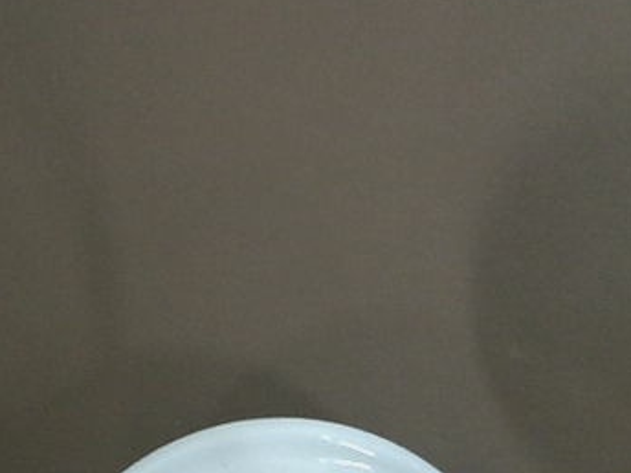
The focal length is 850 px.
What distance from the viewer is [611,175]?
227 millimetres

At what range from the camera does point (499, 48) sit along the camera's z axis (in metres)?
0.227

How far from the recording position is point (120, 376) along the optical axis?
20.7 centimetres

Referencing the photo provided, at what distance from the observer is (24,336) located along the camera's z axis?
8.09 inches

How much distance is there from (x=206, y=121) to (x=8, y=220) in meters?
0.056

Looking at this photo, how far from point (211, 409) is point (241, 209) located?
0.167 feet

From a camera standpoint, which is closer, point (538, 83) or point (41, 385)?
point (41, 385)

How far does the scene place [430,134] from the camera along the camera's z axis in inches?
8.77

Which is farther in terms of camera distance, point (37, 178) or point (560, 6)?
point (560, 6)

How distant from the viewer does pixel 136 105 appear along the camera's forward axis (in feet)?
0.704

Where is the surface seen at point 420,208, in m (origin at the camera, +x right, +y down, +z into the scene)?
(0.026, -0.007, 0.221)

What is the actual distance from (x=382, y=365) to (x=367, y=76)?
0.074 m

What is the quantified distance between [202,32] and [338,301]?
0.076m

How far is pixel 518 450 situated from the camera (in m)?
0.217

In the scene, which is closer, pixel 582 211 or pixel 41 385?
pixel 41 385

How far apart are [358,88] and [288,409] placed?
3.27 inches

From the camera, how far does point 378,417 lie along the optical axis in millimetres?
214

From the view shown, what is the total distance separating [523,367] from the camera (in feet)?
0.720

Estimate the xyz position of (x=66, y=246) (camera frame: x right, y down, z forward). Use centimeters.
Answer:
(-6.2, 0.2, 20.9)

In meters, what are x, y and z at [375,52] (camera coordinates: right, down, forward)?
(0.015, -0.047, 0.223)
